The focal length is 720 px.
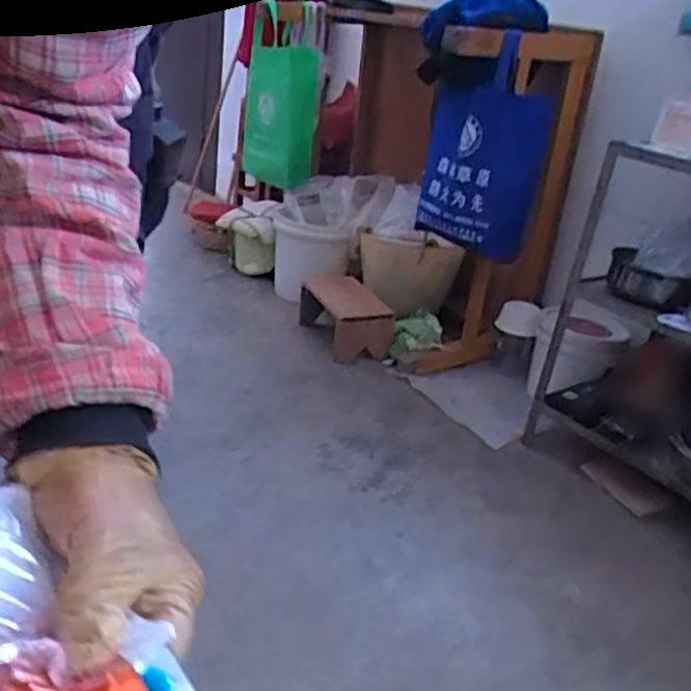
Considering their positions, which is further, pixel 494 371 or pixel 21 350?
pixel 494 371

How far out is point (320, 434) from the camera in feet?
5.04

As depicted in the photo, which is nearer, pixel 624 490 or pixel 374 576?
pixel 374 576

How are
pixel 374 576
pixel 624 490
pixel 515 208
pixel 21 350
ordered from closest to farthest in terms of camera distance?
pixel 21 350
pixel 374 576
pixel 624 490
pixel 515 208

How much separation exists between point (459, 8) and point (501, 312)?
30.27 inches

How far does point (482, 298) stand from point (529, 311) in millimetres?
148

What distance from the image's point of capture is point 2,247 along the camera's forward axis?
342 millimetres

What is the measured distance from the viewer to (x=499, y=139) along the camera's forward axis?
1603 millimetres

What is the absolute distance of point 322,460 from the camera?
1.45 meters

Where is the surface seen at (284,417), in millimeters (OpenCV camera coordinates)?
(-139, 165, 1641)

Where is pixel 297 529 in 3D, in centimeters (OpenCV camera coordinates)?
(-8.8, 33.7, 131.3)

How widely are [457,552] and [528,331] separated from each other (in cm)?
77.4

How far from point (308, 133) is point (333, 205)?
0.22 metres

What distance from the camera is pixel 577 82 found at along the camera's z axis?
172.0 centimetres

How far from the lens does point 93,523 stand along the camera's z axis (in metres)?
0.28

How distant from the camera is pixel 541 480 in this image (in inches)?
60.17

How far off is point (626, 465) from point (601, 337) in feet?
0.95

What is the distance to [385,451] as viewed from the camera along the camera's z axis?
140.9cm

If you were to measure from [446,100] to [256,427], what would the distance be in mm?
872

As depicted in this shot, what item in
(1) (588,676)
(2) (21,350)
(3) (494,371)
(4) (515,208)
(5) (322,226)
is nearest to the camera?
(2) (21,350)

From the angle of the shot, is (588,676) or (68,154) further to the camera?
(588,676)

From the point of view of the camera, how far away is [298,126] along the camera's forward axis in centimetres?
204.9

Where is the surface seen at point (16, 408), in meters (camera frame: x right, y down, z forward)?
(-0.147, 0.028, 0.320)
